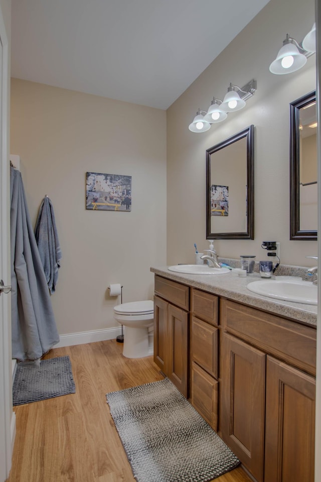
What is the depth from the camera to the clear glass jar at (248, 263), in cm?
172.9
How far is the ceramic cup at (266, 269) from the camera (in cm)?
155.3
